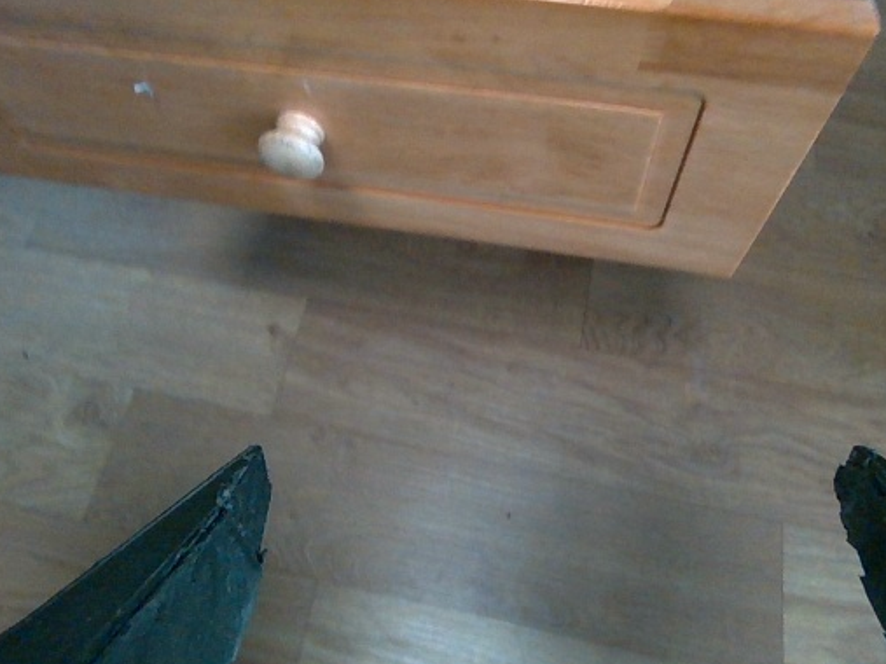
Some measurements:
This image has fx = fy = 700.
Query: What's the distance between the gripper's fingertips and the drawer seen at column 448, row 144? Round it. Reply in plain English.
Result: 7 inches.
